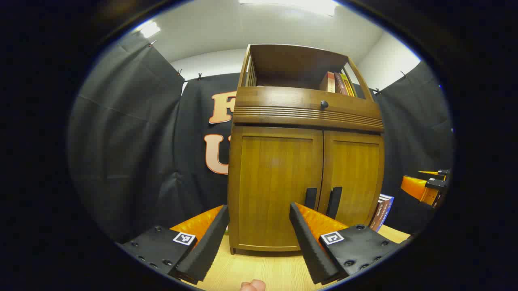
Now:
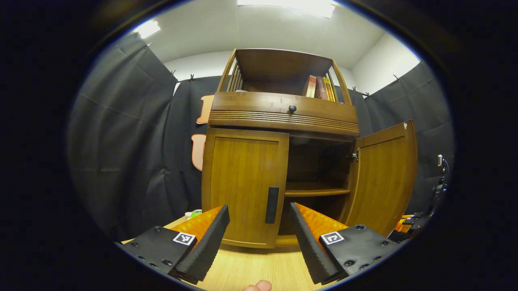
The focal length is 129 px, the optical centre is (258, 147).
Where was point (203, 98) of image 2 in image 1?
[214, 97]
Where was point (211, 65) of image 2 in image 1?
[217, 64]
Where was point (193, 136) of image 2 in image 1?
[206, 137]
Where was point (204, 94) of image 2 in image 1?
[215, 93]
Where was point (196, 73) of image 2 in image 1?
[203, 72]
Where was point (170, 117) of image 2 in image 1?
[179, 118]
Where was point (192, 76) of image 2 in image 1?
[199, 75]
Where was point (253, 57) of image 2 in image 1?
[269, 53]
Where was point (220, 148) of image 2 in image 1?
[249, 148]
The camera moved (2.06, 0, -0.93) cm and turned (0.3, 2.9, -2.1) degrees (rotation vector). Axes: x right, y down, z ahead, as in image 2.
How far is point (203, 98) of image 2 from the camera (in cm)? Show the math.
Match in image 1: (214, 97)
Lens distortion: too large to triangulate
Depth ≈ 24.2 cm
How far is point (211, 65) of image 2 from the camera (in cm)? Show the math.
Match in image 1: (217, 64)
Lens distortion: too large to triangulate
Depth ≈ 27.1 cm
